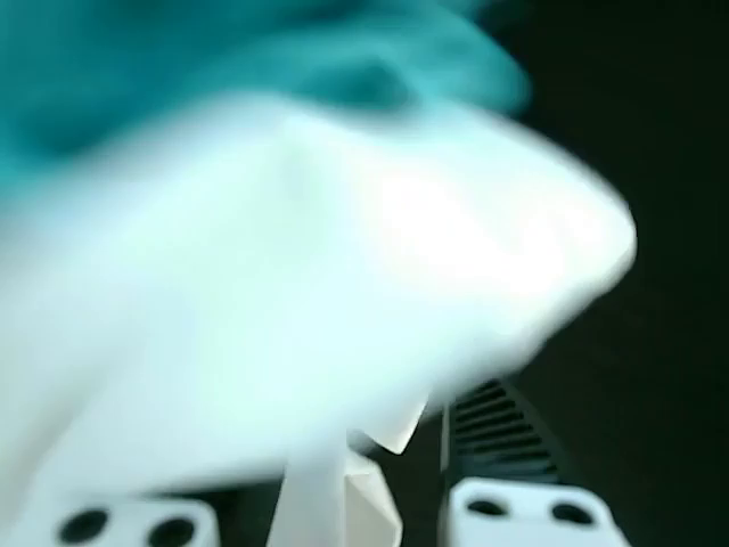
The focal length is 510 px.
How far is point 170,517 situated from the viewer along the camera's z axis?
83mm

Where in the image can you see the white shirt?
[296,298]

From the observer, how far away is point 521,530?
84mm
